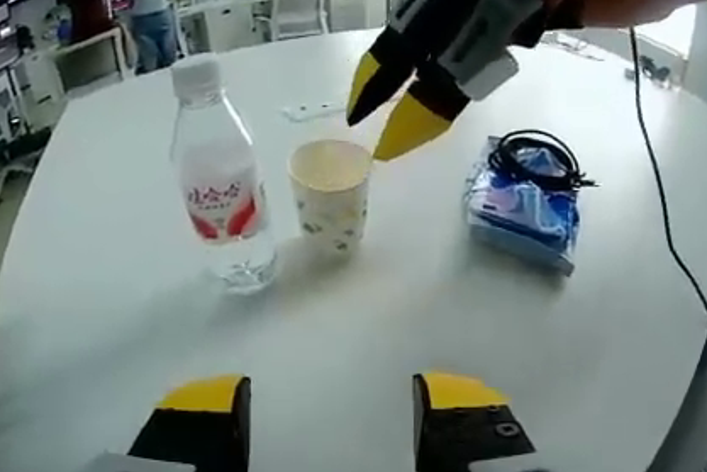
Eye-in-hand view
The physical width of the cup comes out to 5.2cm.
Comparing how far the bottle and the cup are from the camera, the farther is the cup.
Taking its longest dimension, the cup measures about 9.2cm.
